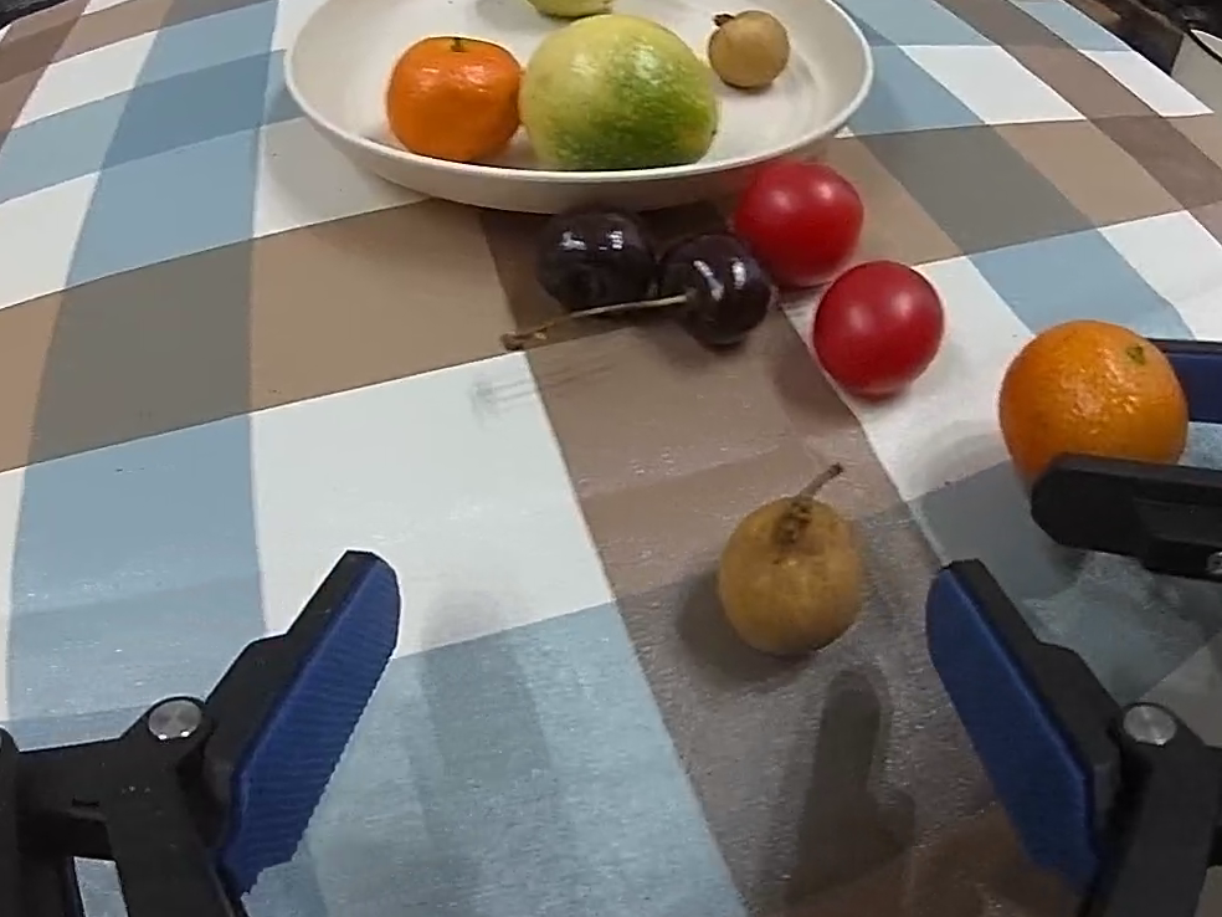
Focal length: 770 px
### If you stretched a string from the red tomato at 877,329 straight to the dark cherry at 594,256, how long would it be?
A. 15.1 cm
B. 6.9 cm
B. 6.9 cm

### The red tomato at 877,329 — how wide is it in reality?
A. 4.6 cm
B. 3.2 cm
B. 3.2 cm

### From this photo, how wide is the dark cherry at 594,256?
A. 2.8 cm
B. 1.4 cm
A. 2.8 cm

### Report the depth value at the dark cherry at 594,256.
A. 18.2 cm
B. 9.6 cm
A. 18.2 cm

